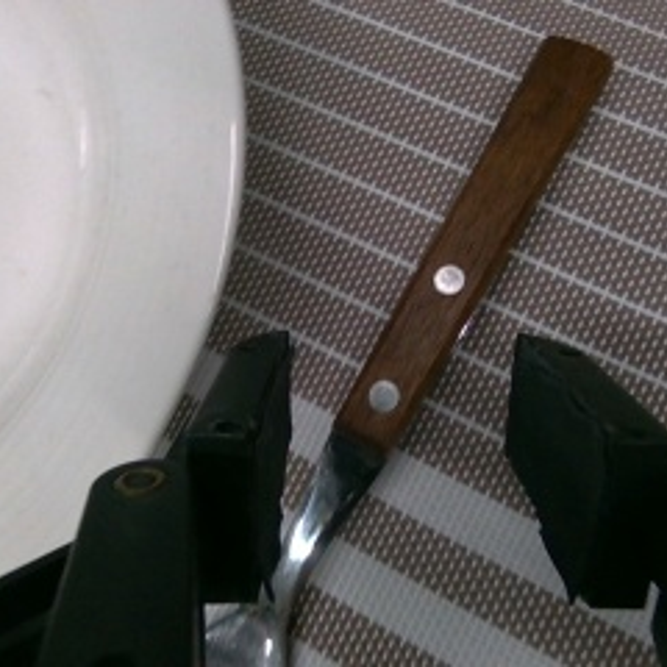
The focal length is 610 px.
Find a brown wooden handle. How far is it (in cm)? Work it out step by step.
Pixel: (560, 87)
Opposite edges: (443, 225), (503, 259)
Apparent size = √((503 − 443)² + (259 − 225)²) = 69 px
True size ≈ 1.5 cm
Depth = focal length × true size / apparent size = 610 × 1.5 / 69 = 13.3 cm
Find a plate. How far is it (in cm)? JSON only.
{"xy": [1, 140], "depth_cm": 15.0}
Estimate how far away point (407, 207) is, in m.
0.142
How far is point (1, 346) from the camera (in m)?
0.141
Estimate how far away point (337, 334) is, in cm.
13.9
